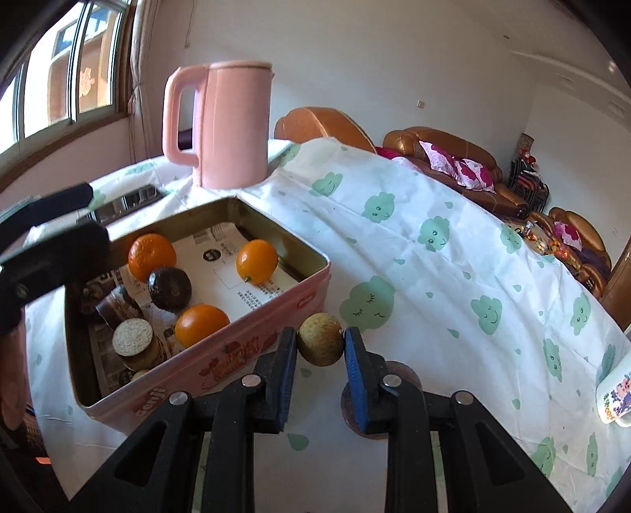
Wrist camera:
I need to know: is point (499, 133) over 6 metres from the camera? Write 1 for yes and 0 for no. 0
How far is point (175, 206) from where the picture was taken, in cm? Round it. about 29 centimetres
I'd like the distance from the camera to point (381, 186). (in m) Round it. about 0.35 metres
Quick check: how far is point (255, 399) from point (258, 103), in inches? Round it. about 15 inches
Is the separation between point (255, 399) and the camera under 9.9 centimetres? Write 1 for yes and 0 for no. 1
